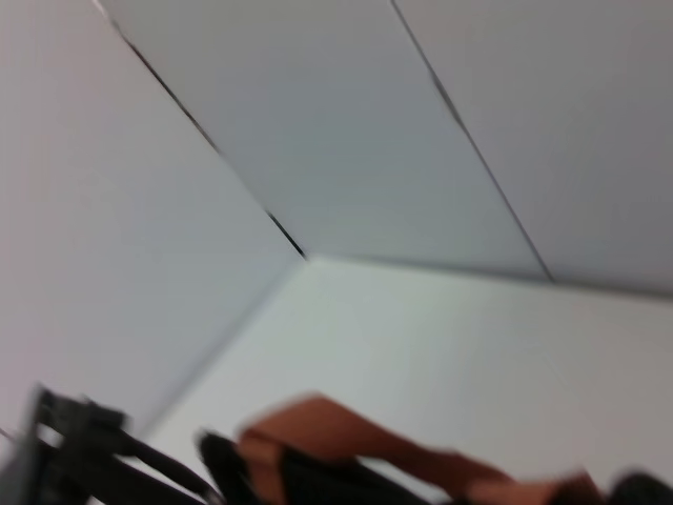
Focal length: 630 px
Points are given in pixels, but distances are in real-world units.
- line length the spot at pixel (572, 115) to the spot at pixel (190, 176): 554 millimetres
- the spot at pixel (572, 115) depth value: 408 millimetres
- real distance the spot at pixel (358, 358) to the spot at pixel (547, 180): 265 millimetres
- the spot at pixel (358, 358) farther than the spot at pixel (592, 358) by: 158 millimetres
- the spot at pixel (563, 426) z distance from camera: 447 millimetres
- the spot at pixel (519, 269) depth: 580 millimetres
